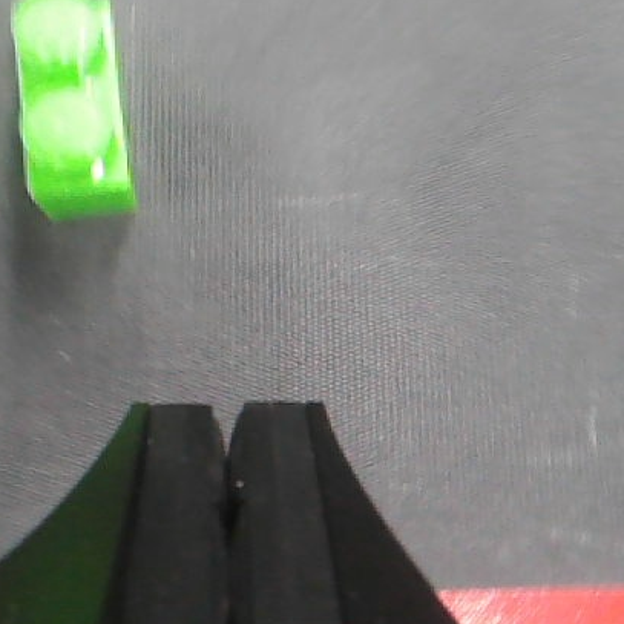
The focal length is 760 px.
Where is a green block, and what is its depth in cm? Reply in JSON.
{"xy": [72, 128], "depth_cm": 22.1}
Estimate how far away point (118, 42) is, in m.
0.285
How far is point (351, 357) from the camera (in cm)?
26.7
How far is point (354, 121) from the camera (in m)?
0.282
